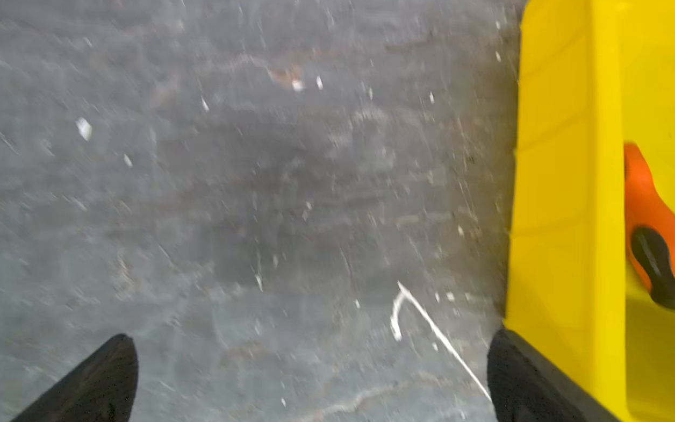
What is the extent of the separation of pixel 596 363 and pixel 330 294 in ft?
0.365

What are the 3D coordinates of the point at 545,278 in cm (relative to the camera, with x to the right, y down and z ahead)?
(9.3, 2.7, 17.6)

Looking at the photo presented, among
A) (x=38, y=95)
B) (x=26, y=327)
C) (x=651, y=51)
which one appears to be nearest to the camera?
(x=26, y=327)

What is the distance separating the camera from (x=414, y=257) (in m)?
0.208

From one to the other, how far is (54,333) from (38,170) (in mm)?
84

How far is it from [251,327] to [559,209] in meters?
0.156

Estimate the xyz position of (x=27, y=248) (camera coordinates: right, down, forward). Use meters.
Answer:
(-0.165, 0.018, 0.186)

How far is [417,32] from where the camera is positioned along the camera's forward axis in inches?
9.32

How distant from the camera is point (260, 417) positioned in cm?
18.5

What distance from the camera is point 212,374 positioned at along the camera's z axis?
0.611 ft

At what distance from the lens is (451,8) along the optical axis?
0.799 ft

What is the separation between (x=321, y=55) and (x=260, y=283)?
0.137 meters

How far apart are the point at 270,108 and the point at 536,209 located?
0.507 feet

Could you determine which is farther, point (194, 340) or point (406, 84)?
point (406, 84)

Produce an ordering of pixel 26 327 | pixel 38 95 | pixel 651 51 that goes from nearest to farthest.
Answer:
pixel 26 327
pixel 38 95
pixel 651 51

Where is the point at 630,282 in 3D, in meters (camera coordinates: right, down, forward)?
(0.159, 0.035, 0.216)

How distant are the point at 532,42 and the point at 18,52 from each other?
1.059 ft

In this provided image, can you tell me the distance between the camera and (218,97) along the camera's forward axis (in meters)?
0.213

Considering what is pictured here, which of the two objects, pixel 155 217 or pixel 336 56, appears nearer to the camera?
pixel 155 217

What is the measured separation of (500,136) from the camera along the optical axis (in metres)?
0.228

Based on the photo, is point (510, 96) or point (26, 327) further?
point (510, 96)

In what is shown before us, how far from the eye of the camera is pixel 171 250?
0.194m

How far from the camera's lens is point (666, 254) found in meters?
0.194
